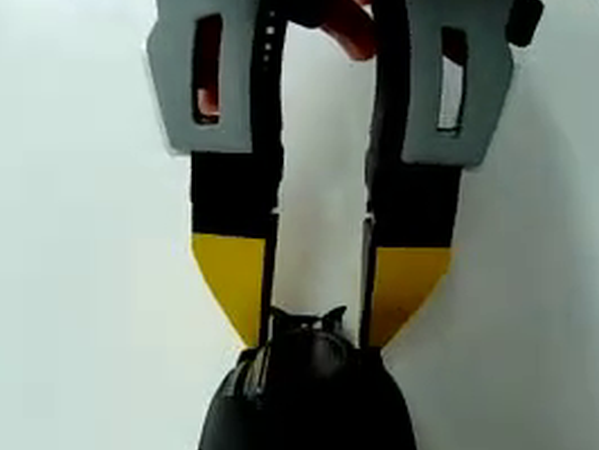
Let me know the depth of point (221, 129). Give it in m.

~0.118 m

Compute the norm of the vector from point (460, 397) to point (59, 365). Give it in m.

~0.150 m

Report the depth value at point (460, 397). Give it in m.

~0.152 m

In this picture, how far from the camera is point (332, 86)? Give it in m.

~0.213 m

what is distance of point (59, 365) to the camera
Give it in m.

~0.162 m

At what distance from the camera does point (595, 223) appear? Give it in m.

~0.180 m

How distant is point (595, 223) from point (165, 142)? Give it in m.

~0.191 m

Which is closer to the camera if you compare point (165, 142) and point (433, 41)?

point (433, 41)

